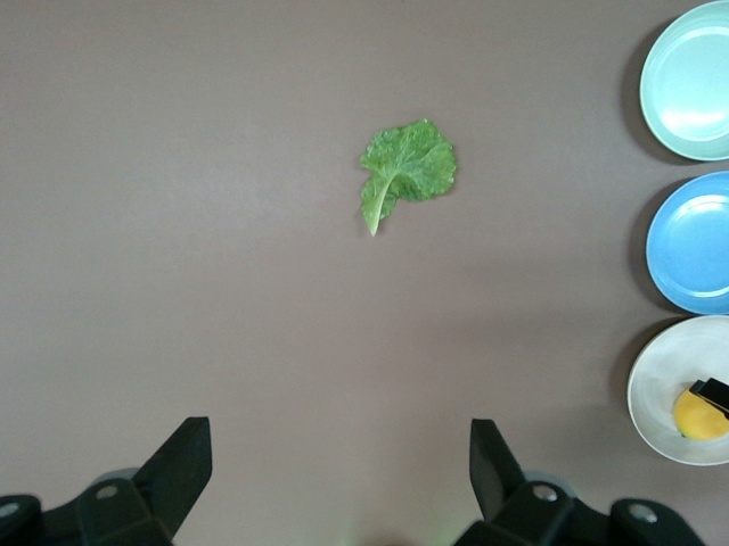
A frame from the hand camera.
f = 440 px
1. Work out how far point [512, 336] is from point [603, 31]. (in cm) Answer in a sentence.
The estimated distance from point [603, 31] to point [512, 336] is 43.7cm.
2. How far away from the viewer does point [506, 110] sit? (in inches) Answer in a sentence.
Point [506, 110] appears at a camera distance of 24.0in.
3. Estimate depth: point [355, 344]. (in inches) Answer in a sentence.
The camera is separated from point [355, 344] by 26.2in.
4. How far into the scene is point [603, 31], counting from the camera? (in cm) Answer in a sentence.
Point [603, 31] has a depth from the camera of 59.1cm.
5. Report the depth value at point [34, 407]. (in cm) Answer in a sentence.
In camera coordinates, point [34, 407] has a depth of 70.5cm.
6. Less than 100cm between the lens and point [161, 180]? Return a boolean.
true
